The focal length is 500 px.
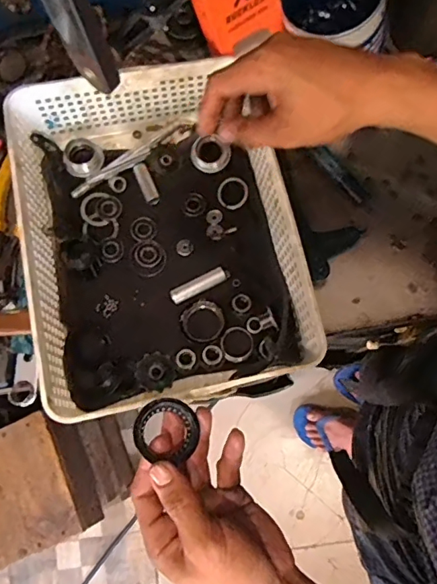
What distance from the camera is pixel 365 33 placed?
0.499 meters

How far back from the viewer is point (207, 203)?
552mm

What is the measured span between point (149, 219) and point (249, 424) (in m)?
0.921

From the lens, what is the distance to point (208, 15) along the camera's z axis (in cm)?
47.7

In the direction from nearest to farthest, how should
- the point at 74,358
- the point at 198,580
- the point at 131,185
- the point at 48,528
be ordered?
the point at 198,580, the point at 74,358, the point at 131,185, the point at 48,528

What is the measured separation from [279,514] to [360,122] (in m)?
1.179

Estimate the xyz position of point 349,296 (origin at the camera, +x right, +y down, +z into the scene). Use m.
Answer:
(0.143, 0.004, 0.538)

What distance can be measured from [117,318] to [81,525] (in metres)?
0.656

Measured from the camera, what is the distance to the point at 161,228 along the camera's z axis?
543mm

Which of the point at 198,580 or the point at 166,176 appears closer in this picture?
the point at 198,580

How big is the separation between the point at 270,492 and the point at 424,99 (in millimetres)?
1183

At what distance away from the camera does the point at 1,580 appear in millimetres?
1389

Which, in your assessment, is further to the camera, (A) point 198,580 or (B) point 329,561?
(B) point 329,561

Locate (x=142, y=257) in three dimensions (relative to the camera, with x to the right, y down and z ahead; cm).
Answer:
(-7.9, -3.6, 53.1)

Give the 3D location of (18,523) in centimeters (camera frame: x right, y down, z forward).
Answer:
(-38.3, 44.4, 97.8)

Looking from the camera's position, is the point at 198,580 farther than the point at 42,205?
No

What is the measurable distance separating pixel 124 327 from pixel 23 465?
0.636m

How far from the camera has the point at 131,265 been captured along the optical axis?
530mm

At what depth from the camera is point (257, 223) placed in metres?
0.542

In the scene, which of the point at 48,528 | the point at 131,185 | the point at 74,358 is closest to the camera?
the point at 74,358

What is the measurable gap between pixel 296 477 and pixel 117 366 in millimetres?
968

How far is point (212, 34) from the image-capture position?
495mm

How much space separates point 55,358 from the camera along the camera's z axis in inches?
18.20
